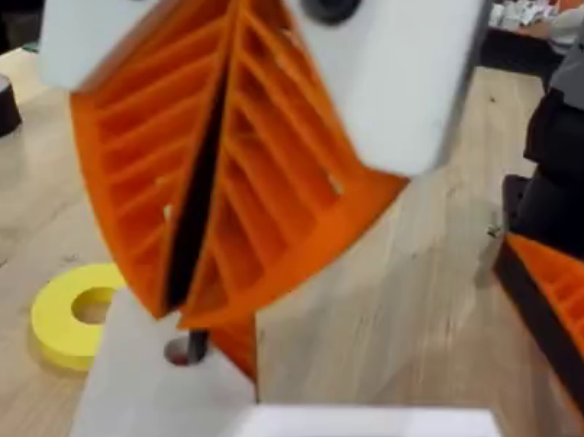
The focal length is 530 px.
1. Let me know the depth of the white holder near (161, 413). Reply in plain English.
The depth is 10.8 cm.
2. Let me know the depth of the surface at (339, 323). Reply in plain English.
The depth is 39.3 cm.
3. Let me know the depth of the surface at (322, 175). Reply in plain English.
The depth is 12.5 cm.
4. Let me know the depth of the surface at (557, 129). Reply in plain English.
The depth is 40.4 cm.
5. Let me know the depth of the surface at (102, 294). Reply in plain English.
The depth is 37.5 cm.
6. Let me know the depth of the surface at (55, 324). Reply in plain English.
The depth is 33.8 cm.
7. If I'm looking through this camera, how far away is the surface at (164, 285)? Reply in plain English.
Maybe 14.2 cm.
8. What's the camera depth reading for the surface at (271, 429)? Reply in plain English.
About 9.9 cm from the camera.
